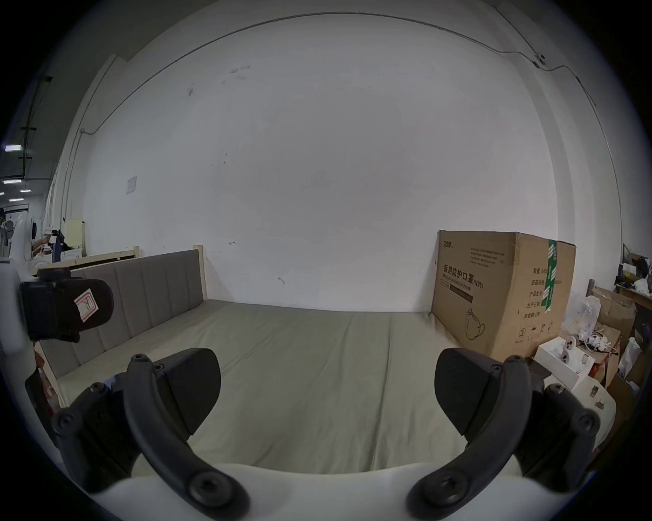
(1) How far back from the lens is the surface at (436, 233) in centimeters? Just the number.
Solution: 100
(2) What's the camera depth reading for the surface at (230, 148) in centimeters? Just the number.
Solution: 105
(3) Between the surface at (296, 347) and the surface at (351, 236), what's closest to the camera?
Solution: surface at (296, 347)
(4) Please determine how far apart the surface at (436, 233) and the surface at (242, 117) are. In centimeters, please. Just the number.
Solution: 148
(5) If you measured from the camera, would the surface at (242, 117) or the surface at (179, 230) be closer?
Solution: surface at (242, 117)
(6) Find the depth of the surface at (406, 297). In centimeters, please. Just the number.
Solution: 108
